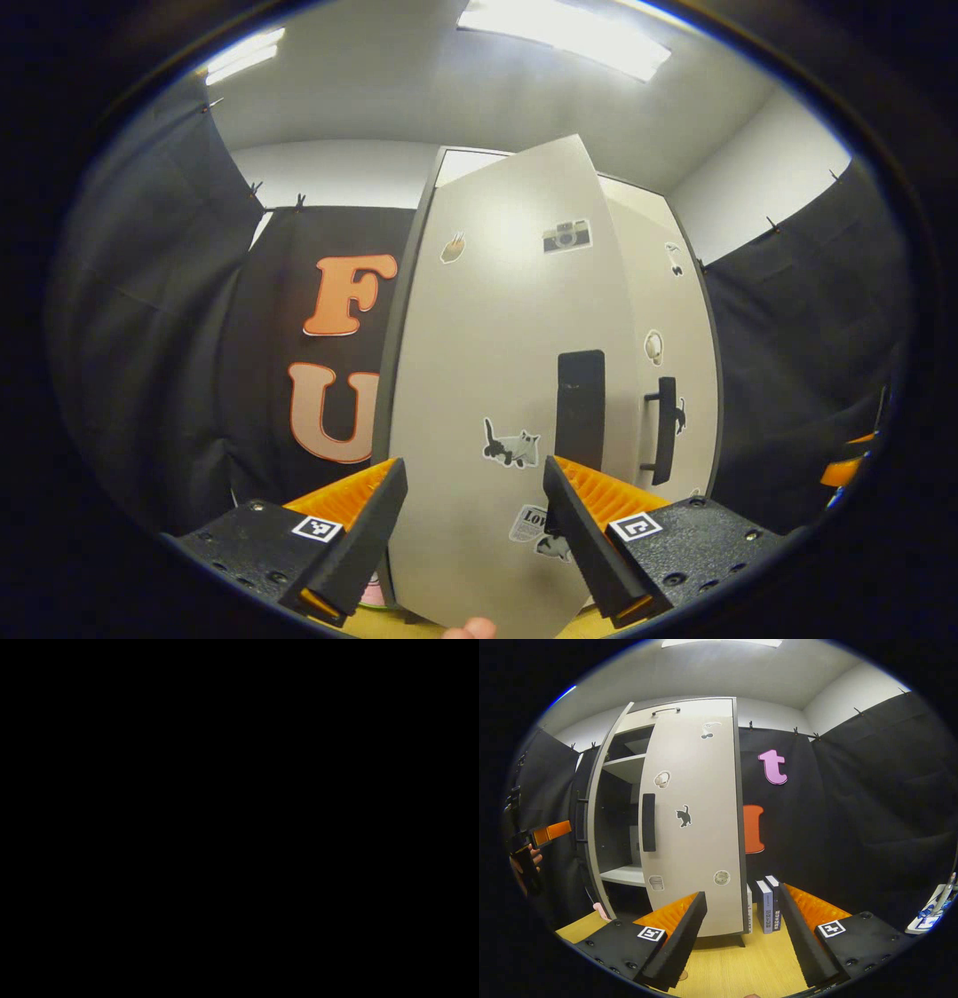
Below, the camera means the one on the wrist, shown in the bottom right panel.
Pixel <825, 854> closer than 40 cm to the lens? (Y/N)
N

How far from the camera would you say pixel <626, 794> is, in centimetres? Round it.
approximately 69 cm

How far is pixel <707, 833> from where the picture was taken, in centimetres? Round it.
approximately 41 cm

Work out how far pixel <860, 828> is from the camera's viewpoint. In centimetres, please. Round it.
approximately 65 cm

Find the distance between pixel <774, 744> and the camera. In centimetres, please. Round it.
approximately 99 cm

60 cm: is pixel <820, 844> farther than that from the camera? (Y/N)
Y

